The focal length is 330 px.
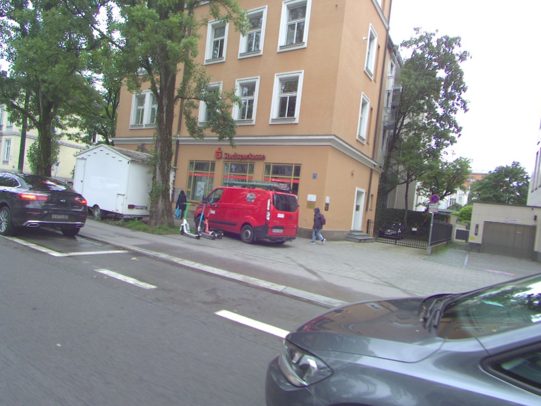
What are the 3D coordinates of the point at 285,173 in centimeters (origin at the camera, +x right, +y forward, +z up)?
(97, 2130, 183)

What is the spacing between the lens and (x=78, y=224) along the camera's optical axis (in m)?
9.03

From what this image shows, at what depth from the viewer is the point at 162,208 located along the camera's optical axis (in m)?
13.1

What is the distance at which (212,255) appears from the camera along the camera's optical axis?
29.1ft

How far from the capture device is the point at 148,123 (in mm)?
23361

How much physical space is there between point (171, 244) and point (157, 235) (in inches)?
63.1

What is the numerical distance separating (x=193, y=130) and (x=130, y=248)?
6.60m

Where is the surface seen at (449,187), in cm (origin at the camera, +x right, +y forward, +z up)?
(1594, 3018, 130)

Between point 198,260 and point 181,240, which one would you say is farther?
point 181,240

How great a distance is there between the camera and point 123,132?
971 inches

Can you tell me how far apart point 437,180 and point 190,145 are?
22.4 m

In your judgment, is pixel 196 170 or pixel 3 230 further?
pixel 196 170

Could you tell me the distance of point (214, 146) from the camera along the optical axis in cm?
2009

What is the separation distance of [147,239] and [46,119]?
12.9m

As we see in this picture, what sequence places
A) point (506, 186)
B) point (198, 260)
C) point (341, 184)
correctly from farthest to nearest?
point (506, 186)
point (341, 184)
point (198, 260)

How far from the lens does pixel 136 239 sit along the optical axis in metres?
10.1

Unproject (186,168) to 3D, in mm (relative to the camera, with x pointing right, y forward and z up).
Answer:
(-5402, 21226, 2120)

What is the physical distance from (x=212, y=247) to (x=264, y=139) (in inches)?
359

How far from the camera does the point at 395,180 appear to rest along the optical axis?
32907 mm

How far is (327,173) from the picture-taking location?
16.2 metres

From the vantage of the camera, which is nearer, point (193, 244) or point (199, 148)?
point (193, 244)

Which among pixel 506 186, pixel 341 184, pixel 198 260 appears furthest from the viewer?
pixel 506 186

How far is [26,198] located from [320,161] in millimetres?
11952
